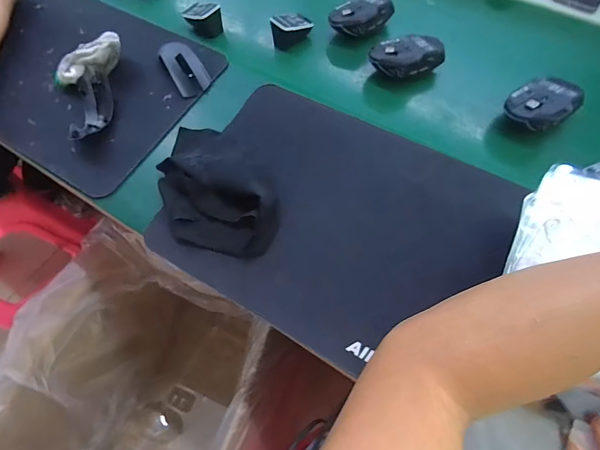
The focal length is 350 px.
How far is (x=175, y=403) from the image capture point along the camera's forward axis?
95.8 centimetres

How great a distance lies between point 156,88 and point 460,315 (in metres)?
0.524

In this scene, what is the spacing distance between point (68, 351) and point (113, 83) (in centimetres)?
46.7

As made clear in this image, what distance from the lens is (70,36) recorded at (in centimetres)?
60.1

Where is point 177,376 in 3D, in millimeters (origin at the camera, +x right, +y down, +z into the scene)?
(-333, 409, 977)

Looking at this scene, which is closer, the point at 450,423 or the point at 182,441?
the point at 450,423

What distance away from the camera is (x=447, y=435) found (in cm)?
19.8

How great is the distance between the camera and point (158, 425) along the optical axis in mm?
958

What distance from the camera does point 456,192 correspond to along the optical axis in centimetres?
42.5

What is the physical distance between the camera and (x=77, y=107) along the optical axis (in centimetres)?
53.4

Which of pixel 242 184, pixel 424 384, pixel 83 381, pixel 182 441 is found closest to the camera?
pixel 424 384

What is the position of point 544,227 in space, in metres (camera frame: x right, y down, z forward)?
(0.241, 0.002, 0.340)

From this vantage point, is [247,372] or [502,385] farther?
[247,372]

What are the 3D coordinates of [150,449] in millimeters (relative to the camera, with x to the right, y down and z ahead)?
(-389, 583, 952)

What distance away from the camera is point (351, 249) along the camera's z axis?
0.444m

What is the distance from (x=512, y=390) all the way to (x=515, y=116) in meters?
0.370

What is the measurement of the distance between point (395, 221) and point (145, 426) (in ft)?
3.010

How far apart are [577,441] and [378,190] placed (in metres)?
0.304

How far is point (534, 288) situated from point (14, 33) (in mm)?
850

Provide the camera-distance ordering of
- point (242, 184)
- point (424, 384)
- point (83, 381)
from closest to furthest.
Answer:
point (424, 384), point (242, 184), point (83, 381)

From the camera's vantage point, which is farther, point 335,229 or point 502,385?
point 335,229

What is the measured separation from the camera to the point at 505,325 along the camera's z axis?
211mm

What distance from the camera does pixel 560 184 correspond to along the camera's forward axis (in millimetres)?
322
